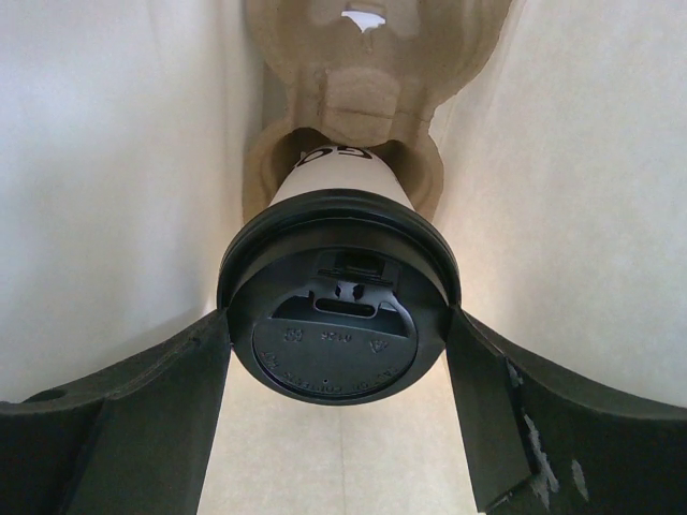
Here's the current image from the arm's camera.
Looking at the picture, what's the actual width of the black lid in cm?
8.1 centimetres wide.
